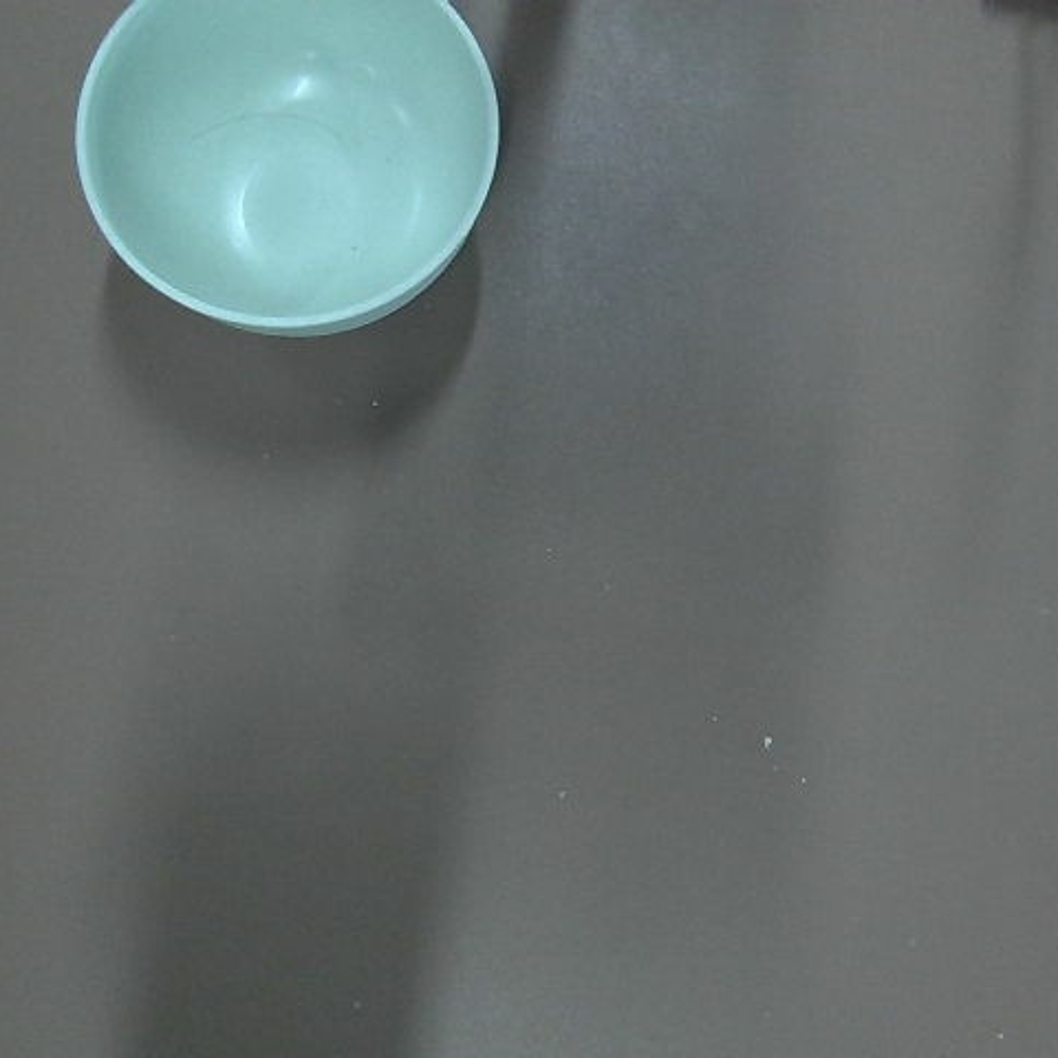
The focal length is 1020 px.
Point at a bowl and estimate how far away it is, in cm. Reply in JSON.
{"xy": [285, 155], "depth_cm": 37.9}
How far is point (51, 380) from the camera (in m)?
0.37
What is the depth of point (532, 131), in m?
0.39
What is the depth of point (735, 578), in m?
0.36
